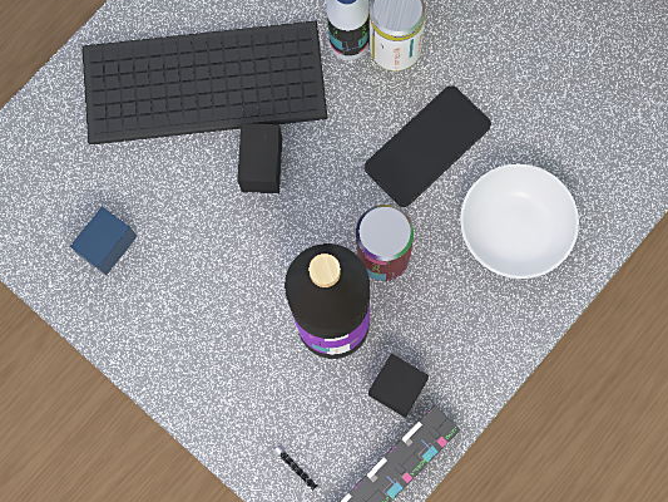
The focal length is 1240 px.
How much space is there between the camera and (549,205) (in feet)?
4.993

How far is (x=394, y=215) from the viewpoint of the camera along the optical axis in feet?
4.630

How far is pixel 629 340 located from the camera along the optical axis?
2.384 m

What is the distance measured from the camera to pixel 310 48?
1.571m

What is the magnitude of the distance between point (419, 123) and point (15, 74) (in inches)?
49.52

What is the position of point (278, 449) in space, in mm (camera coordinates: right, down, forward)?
(-65, 233, 1462)

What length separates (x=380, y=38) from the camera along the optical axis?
4.887ft

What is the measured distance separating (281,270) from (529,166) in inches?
12.89

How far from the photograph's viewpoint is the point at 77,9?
8.427 feet

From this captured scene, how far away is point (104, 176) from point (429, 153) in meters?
0.406

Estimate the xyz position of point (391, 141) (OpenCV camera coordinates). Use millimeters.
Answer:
(72, -137, 1550)

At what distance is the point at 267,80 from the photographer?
1.563 meters

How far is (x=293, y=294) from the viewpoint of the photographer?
1266 millimetres

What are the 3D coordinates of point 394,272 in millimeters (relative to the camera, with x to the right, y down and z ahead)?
(72, 26, 1478)

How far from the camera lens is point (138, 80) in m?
1.568

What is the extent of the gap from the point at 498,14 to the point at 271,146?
34.8 cm

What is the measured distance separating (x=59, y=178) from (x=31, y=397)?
94.0 cm
